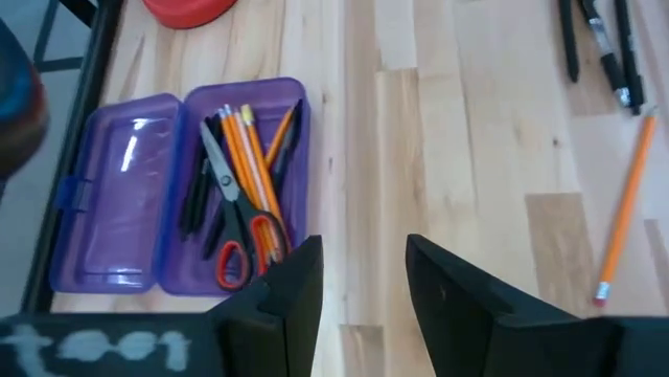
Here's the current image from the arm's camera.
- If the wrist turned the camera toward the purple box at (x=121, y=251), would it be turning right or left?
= left
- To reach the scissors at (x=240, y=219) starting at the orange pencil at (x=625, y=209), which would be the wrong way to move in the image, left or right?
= right
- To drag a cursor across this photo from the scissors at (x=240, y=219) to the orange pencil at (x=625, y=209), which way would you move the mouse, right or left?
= right
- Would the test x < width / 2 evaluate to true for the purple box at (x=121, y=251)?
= yes
